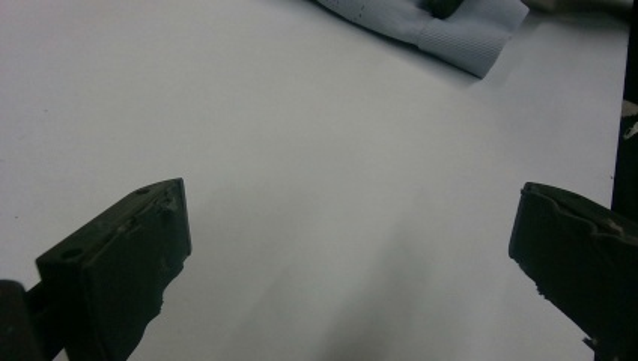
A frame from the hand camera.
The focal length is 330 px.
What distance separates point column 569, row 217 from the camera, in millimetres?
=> 70mm
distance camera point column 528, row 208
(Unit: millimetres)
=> 80mm
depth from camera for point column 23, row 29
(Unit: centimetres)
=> 20.9cm
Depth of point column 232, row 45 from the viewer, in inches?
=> 8.9in
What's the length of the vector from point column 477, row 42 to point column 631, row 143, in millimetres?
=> 125mm
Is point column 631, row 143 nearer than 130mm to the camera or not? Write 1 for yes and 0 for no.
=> 0
